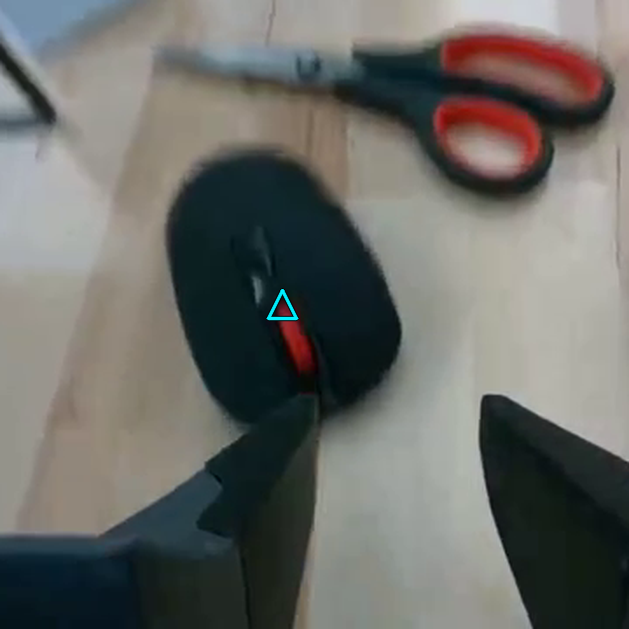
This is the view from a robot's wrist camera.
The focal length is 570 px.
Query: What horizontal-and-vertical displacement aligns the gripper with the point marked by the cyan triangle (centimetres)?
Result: Left 2.8cm; up 0.6cm
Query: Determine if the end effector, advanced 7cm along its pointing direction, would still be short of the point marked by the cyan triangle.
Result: Nope
